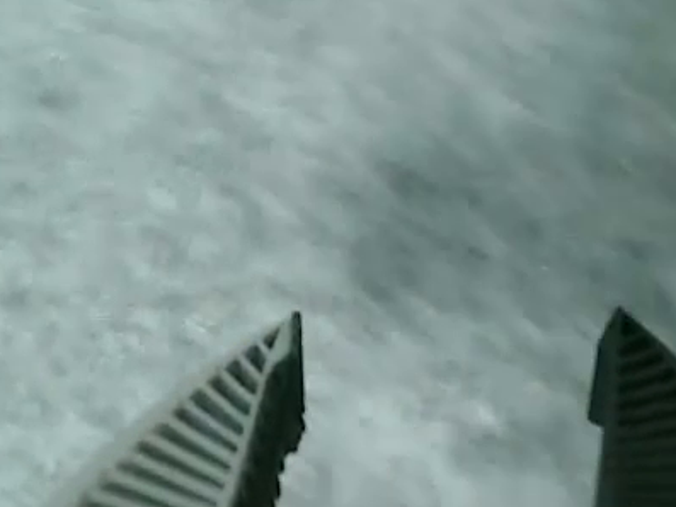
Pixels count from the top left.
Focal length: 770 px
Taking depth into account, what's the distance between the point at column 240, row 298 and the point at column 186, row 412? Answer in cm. Roughly 6.0 centimeters in a straight line.
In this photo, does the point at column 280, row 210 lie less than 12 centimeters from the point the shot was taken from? no
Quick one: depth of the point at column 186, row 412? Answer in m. 0.101 meters from the camera.
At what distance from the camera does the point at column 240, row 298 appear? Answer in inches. About 6.3 inches from the camera.
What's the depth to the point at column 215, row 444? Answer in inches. Roughly 3.8 inches from the viewpoint.
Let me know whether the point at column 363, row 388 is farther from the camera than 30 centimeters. no
